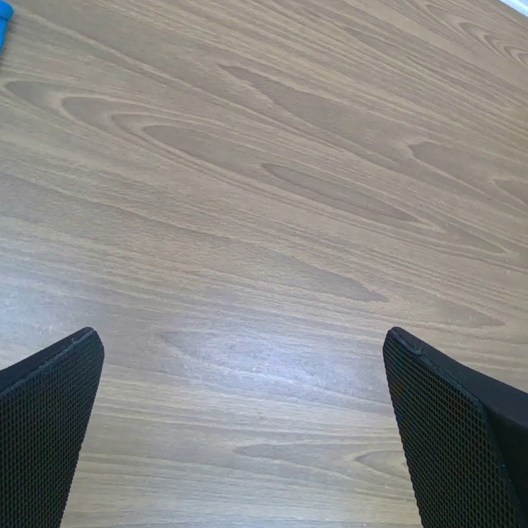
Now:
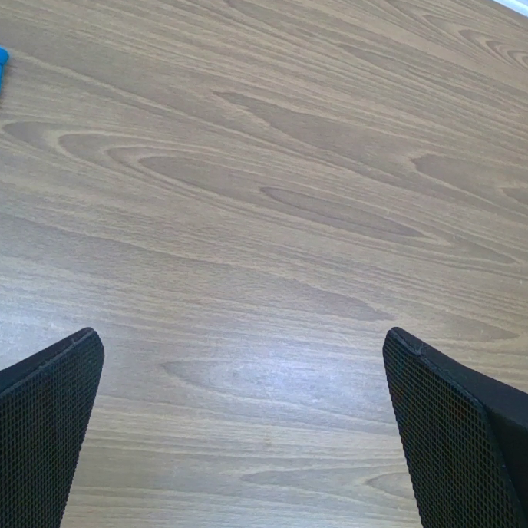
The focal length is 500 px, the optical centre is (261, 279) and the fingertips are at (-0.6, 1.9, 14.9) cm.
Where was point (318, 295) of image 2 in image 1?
[315, 273]
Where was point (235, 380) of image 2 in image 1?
[231, 353]
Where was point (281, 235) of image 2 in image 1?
[281, 212]
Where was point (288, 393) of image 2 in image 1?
[283, 368]
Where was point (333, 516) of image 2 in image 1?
[322, 491]
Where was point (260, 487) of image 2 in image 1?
[253, 460]
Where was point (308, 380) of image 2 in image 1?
[303, 356]
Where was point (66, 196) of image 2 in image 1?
[67, 159]
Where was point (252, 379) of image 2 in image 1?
[248, 353]
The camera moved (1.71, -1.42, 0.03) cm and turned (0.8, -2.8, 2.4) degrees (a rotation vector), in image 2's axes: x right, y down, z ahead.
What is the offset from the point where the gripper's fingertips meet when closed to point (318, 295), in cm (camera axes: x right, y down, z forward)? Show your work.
In image 1: (315, 273)
Lens distortion: small
Corrected for the turn = (315, 273) rotated by (-0.8, 2.8, -2.4) degrees = (340, 277)
Disparity in x = 340 - 318 = 22 px
Pixels from centre = 340 - 261 = 79 px
Depth = (focal length * move right - pixels from centre * move ahead) / disparity = (500 * 1.71 - 79 * 0.03) / 22 = (855 - 2.37) / 22 = 852.63 / 22 = 38.8 cm
Right of the camera = (x - centre x) * depth / focal length = (318 - 261) * 38.8 / 500 = 4.4 cm
Down from the camera = (y - centre y) * depth / focal length = (295 - 279) * 38.8 / 500 = 1.2 cm
From the fingertips = (right, down, depth) - fingertips = (4.4, 1.2, 38.8) - (-0.6, 1.9, 14.9) = (5.0, -0.7, 23.9) cm
Between the fingers? no
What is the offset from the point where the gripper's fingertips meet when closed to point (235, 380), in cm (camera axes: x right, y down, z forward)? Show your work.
In image 1: (231, 353)
Lens distortion: small
Corrected for the turn = (231, 353) rotated by (-0.8, 2.8, -2.4) degrees = (259, 361)
Disparity in x = 259 - 235 = 24 px
Pixels from centre = 259 - 261 = -2 px
Depth = (focal length * move right - pixels from centre * move ahead) / disparity = (500 * 1.71 - (-2) * 0.03) / 24 = (855 - (-0.06)) / 24 = 855.06 / 24 = 35.6 cm
Right of the camera = (x - centre x) * depth / focal length = (235 - 261) * 35.6 / 500 = -1.9 cm
Down from the camera = (y - centre y) * depth / focal length = (380 - 279) * 35.6 / 500 = 7.2 cm
From the fingertips = (right, down, depth) - fingertips = (-1.9, 7.2, 35.6) - (-0.6, 1.9, 14.9) = (-1.3, 5.3, 20.7) cm
Between the fingers? no
